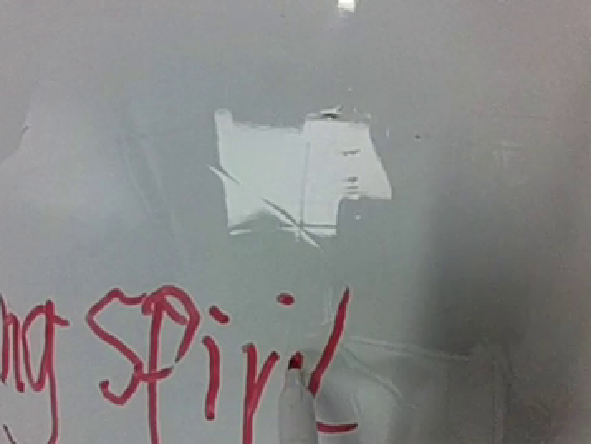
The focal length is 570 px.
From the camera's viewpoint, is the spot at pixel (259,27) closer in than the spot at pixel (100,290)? Yes.
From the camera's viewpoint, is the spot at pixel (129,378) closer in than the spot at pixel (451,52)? No.
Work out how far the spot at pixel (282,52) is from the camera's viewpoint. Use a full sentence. The image puts the spot at pixel (282,52) at a depth of 5.3 in.
